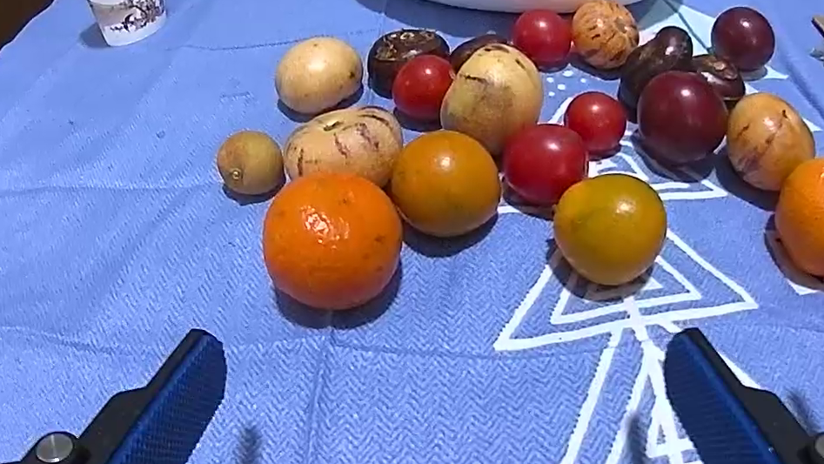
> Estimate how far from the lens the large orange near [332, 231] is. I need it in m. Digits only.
0.155
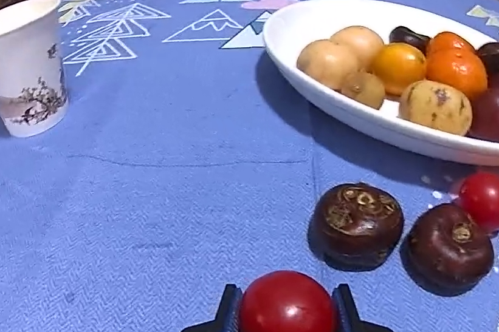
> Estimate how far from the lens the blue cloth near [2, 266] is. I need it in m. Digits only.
0.143
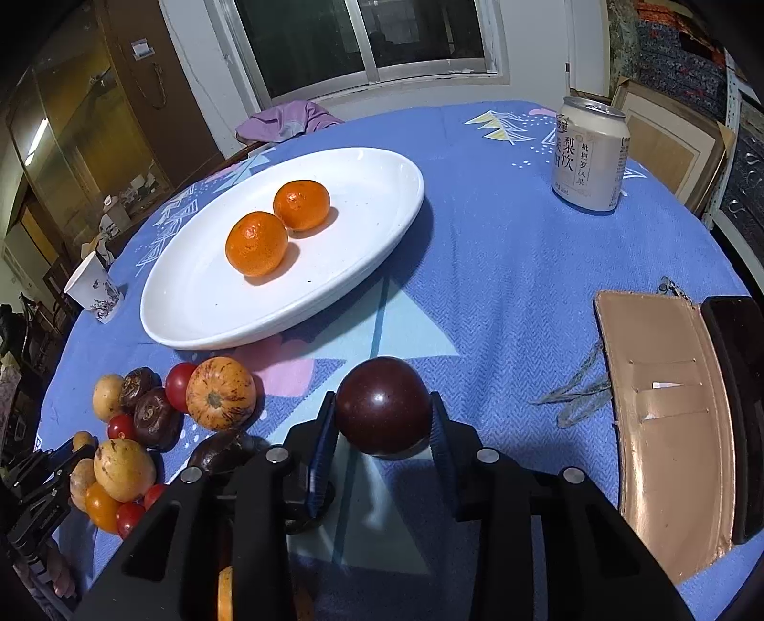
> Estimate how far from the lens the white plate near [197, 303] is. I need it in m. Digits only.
0.208
